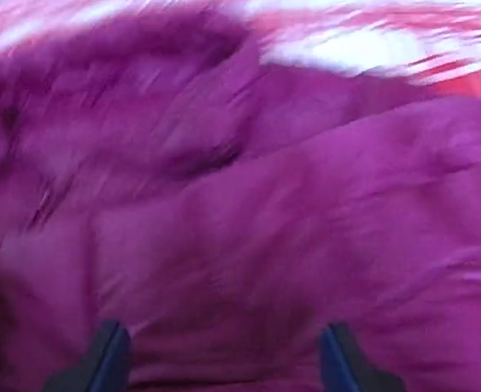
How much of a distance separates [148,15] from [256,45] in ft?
0.298

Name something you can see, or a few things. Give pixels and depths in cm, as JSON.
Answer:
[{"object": "jacket", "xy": [203, 232], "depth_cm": 16.2}]

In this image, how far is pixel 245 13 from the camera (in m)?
0.435

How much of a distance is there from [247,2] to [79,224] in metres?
0.373

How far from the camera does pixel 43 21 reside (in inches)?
26.01

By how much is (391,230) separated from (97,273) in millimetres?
105

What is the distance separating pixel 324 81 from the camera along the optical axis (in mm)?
248

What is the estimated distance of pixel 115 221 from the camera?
0.587ft

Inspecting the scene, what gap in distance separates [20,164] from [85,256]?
110 mm

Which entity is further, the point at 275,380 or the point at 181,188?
the point at 181,188

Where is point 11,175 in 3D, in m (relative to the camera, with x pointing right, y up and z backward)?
(-0.132, 0.013, -0.238)

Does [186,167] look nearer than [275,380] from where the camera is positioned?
No

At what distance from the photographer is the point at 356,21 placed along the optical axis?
1.213ft

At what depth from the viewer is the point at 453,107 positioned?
0.599ft

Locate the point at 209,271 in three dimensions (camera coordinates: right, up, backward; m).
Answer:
(-0.011, -0.026, -0.151)

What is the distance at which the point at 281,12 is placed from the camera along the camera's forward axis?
16.44 inches

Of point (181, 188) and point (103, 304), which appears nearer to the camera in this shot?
point (103, 304)

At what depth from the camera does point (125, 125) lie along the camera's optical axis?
265mm
